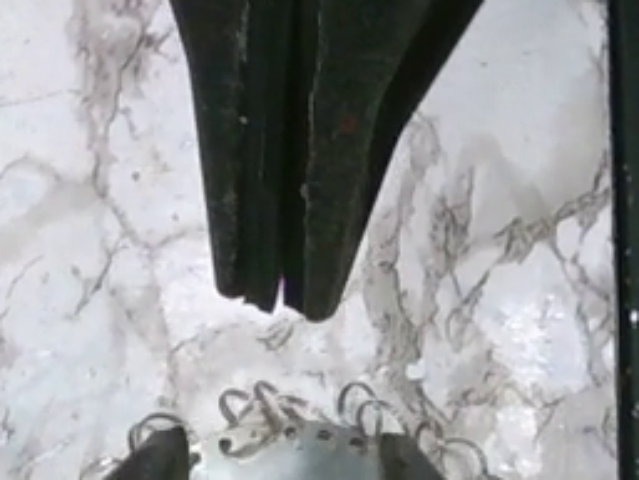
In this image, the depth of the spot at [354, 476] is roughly 32.8 cm.
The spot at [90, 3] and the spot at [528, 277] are 20.9 cm apart.
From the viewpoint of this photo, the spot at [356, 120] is 11.0 cm away.
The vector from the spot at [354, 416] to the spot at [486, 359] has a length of 5.2 cm.
